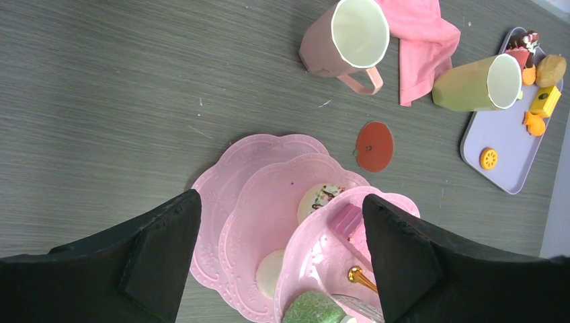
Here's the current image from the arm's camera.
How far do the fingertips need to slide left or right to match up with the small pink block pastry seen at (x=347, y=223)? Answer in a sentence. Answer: Seen from the wrist camera, the small pink block pastry seen at (x=347, y=223) is offset from the fingertips by 4.8 centimetres to the right.
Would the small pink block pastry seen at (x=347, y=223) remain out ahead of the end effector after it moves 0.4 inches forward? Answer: yes
